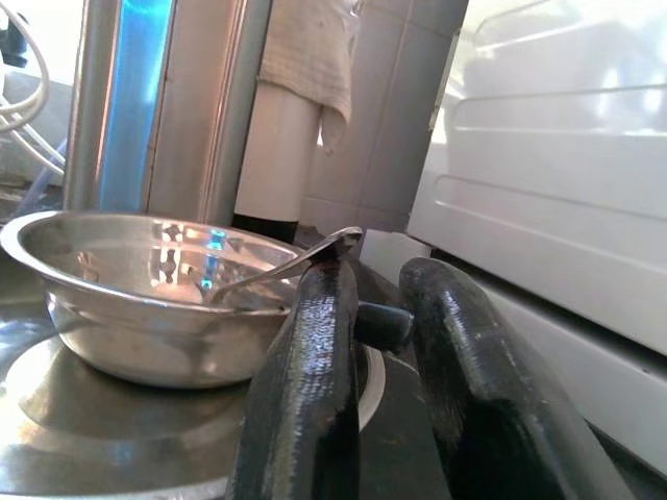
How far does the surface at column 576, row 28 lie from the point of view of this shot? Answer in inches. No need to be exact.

Roughly 13 inches from the viewpoint.

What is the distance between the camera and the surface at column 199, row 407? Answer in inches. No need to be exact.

Looks like 6 inches.

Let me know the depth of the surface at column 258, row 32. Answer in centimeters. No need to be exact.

Its depth is about 26 centimeters.

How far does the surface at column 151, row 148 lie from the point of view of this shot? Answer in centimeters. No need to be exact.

Close to 26 centimeters.

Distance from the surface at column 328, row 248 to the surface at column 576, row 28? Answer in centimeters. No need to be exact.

My estimate is 37 centimeters.

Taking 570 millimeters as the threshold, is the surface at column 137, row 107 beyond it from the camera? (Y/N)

N

